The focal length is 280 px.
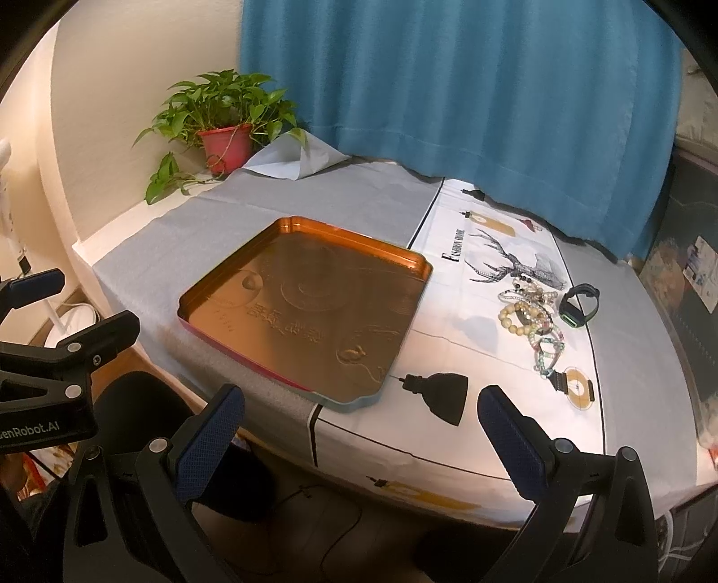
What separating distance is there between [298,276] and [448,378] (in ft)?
0.723

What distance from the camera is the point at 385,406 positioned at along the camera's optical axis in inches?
9.12

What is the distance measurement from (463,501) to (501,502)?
1.60 inches

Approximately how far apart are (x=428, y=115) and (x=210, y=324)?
25.85 inches

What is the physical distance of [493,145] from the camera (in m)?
0.548

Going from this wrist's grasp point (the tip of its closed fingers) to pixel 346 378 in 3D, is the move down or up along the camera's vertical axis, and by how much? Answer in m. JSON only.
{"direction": "down", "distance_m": 0.033}

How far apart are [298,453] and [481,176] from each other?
0.724 m

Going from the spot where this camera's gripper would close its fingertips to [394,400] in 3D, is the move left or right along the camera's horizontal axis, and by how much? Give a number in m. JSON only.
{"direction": "right", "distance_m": 0.029}

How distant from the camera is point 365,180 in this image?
640mm

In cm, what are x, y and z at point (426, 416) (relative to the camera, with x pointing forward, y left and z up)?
(22.7, -5.9, -10.1)

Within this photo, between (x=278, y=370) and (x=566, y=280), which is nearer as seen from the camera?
(x=278, y=370)

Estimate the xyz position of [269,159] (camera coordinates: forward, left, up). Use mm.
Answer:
(625, 235, 374)

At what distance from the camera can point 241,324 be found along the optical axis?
0.934 ft

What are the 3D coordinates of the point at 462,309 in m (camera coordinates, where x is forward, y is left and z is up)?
(0.332, -0.129, -0.008)

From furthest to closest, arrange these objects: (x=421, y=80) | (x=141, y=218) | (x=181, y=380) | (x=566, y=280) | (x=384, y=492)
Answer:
(x=421, y=80), (x=141, y=218), (x=566, y=280), (x=181, y=380), (x=384, y=492)

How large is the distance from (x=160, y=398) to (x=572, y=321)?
1.836 feet

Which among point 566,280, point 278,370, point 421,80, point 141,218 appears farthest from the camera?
point 421,80

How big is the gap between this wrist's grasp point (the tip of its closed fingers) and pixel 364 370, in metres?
0.130

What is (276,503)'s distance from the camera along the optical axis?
0.525 meters

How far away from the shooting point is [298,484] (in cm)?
57.5

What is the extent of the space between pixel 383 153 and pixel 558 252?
20.97 inches

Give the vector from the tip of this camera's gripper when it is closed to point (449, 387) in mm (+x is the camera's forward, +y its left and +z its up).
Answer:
(120, -86, -45)

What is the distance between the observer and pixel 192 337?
261 mm

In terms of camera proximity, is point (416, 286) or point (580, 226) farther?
point (580, 226)

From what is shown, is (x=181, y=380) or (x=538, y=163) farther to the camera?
(x=538, y=163)

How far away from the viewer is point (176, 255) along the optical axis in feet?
1.198

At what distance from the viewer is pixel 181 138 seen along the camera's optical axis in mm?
500
